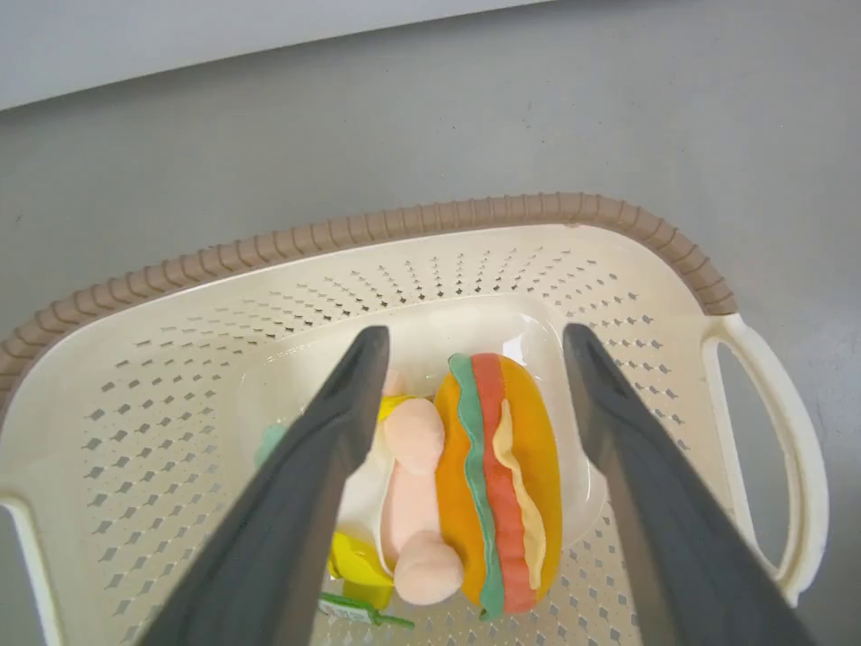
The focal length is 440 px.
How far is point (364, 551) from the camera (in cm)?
21.6
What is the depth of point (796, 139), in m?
0.341
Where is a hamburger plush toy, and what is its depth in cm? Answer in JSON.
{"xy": [495, 474], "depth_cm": 21.3}
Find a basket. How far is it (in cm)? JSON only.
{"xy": [133, 388], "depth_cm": 21.5}
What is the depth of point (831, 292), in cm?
33.8
